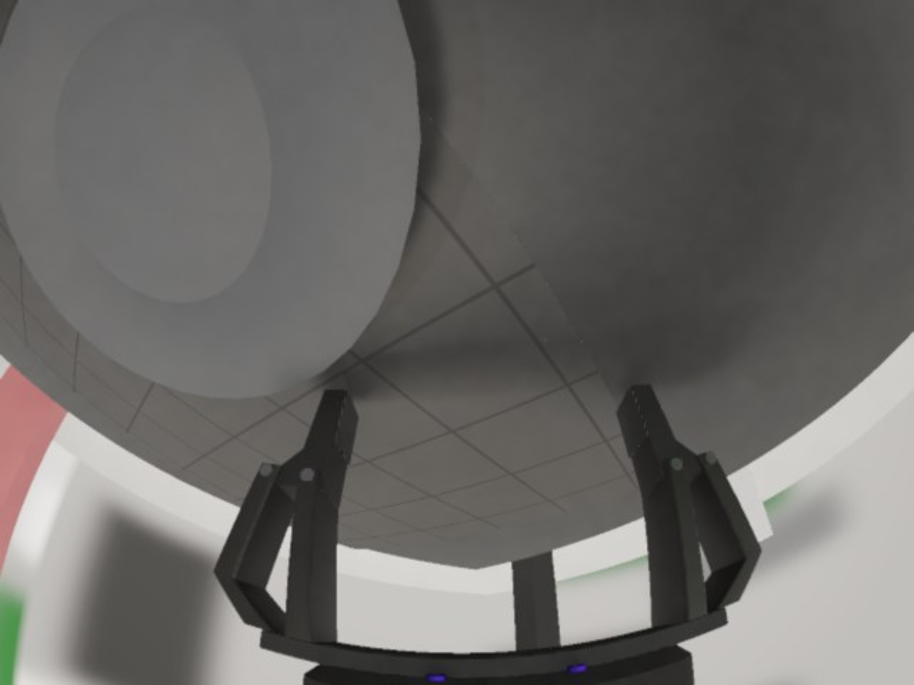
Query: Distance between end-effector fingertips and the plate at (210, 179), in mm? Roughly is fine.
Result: About 118 mm.
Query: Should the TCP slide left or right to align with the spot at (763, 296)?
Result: Right.
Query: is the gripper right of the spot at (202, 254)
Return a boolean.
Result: True
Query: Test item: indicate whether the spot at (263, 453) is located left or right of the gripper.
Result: Left.
